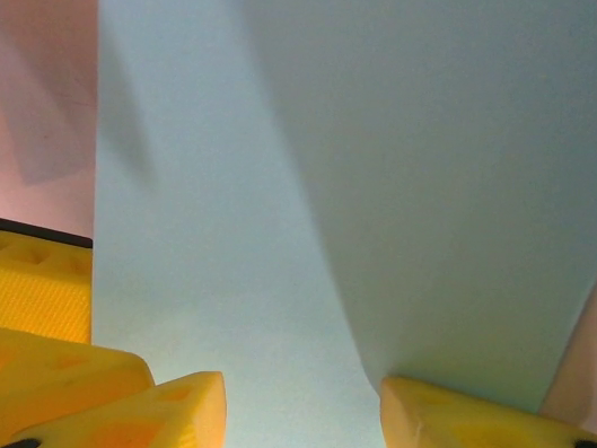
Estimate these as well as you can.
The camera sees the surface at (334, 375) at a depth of 10 cm.
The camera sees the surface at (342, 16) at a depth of 7 cm.
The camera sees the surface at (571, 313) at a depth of 7 cm.
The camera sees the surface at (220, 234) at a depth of 10 cm.
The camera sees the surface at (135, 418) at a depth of 7 cm.
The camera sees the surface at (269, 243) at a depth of 9 cm.
